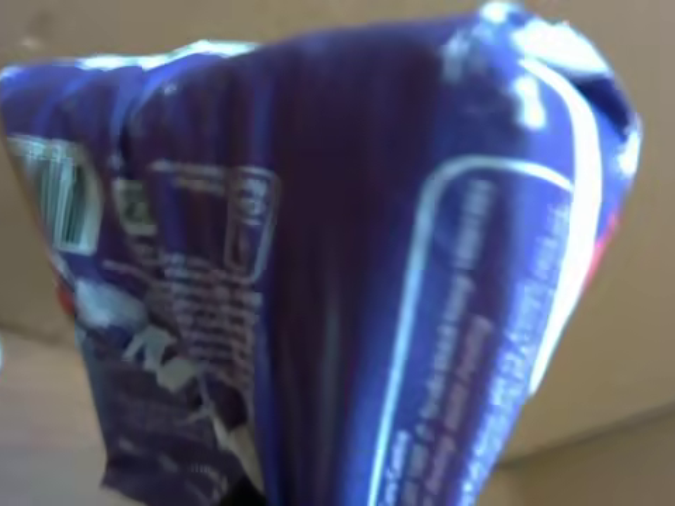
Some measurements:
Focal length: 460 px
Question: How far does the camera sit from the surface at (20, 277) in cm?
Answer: 33.2 centimeters

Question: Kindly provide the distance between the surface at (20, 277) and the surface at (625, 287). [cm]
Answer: 49.9 centimeters

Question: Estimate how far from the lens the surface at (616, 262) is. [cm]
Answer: 37.8 centimeters

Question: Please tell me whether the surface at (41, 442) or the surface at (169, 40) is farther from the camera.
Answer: The surface at (41, 442)

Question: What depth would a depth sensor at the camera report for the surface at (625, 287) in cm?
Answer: 41.0 centimeters

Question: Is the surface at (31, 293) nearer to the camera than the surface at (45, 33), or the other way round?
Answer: The surface at (45, 33)

